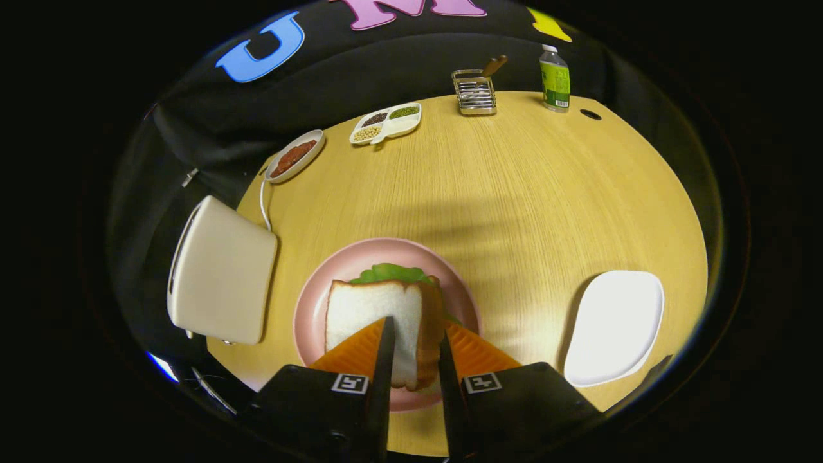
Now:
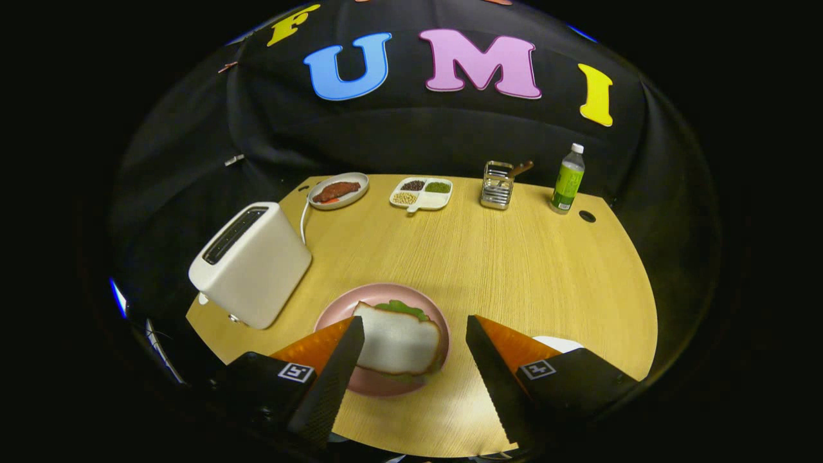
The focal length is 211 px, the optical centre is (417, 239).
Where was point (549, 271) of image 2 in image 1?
[580, 174]
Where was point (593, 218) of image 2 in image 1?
[598, 117]
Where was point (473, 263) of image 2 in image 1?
[478, 181]
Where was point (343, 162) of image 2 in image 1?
[294, 129]
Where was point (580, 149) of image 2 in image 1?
[553, 49]
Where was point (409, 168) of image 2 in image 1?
[367, 108]
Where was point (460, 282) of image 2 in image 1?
[467, 210]
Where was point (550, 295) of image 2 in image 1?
[596, 205]
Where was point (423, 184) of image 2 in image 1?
[386, 114]
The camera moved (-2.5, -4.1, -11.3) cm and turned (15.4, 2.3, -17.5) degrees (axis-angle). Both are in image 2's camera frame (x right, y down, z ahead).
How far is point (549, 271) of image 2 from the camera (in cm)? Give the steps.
Same point in image 1: (580, 174)
Lens distortion: too large to triangulate
Depth by eye ~ 34.2 cm
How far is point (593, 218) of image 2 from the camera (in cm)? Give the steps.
Same point in image 1: (598, 117)
Lens distortion: too large to triangulate
Depth by eye ~ 44.5 cm
